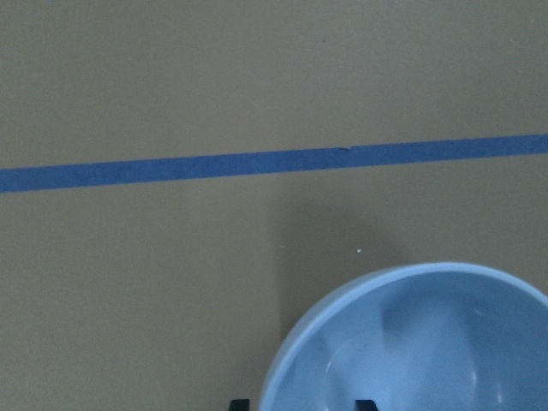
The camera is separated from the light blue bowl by 19.0 centimeters.
